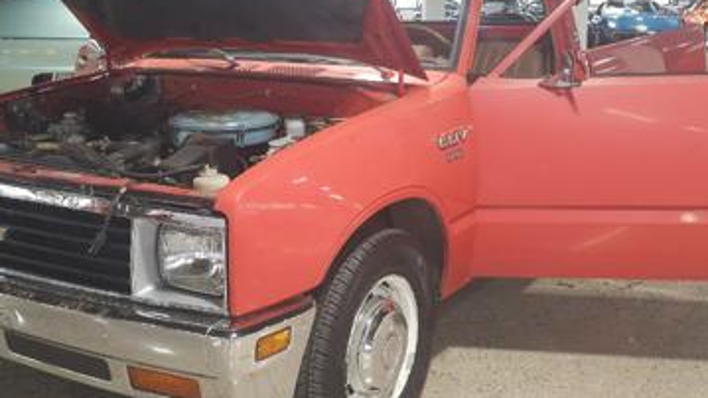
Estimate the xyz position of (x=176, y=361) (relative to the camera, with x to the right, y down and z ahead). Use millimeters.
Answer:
(-422, 384, 2011)

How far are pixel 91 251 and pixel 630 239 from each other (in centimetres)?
192

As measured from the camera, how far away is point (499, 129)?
10.0ft

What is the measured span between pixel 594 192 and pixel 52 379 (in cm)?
211

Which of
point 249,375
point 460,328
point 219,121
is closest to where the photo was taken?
point 249,375

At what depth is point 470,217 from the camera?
3.06m

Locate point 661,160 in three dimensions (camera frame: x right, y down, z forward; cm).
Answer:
(110, -14, 304)

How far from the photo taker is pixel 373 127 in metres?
2.46

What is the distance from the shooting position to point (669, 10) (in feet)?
71.7

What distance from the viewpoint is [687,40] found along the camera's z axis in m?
4.81

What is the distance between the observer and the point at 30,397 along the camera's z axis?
302 centimetres

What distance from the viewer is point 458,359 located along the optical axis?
3.40 meters

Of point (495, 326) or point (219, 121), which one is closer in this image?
point (219, 121)

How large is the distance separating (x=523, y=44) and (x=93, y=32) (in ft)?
5.95

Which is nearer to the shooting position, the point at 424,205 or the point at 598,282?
the point at 424,205

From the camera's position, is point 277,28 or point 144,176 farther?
point 277,28

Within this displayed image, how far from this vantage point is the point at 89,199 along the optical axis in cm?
216

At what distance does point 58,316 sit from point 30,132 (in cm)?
117

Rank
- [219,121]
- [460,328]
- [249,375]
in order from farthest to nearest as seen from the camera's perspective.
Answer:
[460,328]
[219,121]
[249,375]

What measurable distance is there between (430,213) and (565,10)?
903mm

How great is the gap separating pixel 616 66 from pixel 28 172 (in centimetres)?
264

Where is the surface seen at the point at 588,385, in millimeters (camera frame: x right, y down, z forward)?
(871, 689, 3203)

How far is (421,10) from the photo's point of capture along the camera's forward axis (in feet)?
14.0
